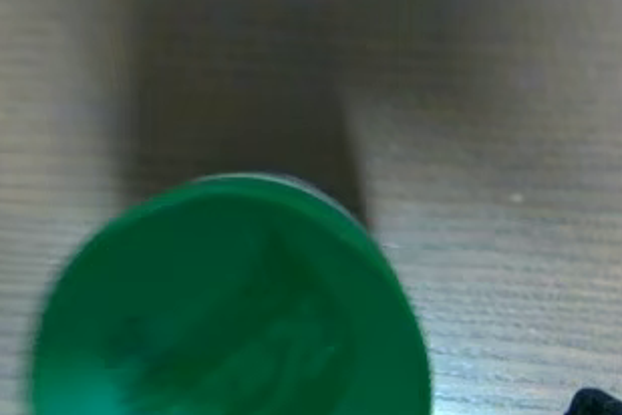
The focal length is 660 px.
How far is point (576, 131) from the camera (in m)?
0.176
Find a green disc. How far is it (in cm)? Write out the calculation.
Position in the image: (230, 367)
Edge pixels: (33, 365), (427, 365)
Size in the image = 427 − 33 = 394 px
True size ≈ 6.1 cm
Depth = focal length × true size / size in the image = 660 × 6.1 / 394 = 10.2 cm
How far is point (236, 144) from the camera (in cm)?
18.3
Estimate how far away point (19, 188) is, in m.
0.189
